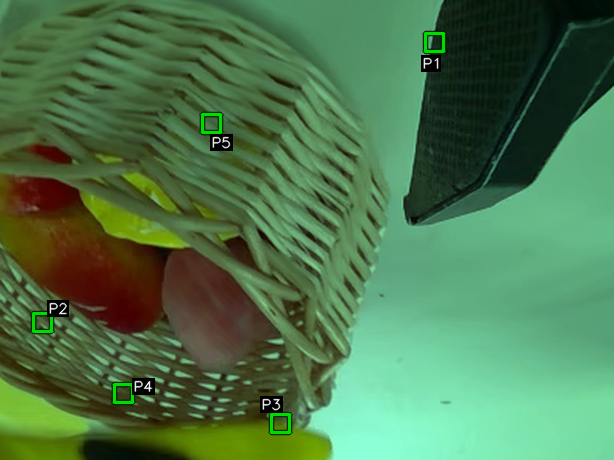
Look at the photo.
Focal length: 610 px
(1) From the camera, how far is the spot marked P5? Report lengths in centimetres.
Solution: Estimated at 18.9 centimeters.
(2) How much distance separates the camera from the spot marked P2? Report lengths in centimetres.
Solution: 31.2 centimeters or so.
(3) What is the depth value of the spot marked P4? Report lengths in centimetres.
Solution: That's 31.2 centimeters.
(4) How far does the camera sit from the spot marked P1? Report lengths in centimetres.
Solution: The spot marked P1 sits about 8.8 centimeters away.
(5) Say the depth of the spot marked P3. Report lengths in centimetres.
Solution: 24.0 centimeters.
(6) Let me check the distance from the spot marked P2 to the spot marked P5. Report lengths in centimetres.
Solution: roughly 18.5 centimeters
